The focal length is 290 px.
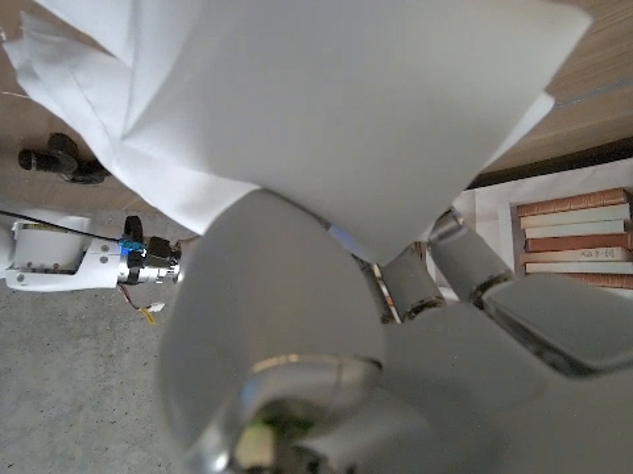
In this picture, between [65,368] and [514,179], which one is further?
[65,368]

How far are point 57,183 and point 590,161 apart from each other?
2.908ft

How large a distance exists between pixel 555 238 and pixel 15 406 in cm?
108.6

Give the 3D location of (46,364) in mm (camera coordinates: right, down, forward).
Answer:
(-614, 266, 620)

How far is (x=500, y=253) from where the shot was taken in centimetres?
54.5

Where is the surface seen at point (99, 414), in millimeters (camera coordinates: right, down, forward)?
(-541, 406, 680)

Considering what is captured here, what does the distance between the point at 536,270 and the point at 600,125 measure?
0.709 feet

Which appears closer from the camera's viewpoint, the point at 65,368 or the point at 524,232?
the point at 524,232

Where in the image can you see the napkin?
(314,107)

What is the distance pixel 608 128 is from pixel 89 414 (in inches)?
43.24

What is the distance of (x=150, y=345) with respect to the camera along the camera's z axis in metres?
0.78

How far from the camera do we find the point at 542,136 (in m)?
0.42

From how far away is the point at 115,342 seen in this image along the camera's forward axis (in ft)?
2.35

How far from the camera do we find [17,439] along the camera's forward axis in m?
0.58

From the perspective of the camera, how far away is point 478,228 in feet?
1.86

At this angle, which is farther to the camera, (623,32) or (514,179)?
(514,179)

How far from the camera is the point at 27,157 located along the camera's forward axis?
1.177ft

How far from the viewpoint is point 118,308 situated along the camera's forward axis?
72.8 cm
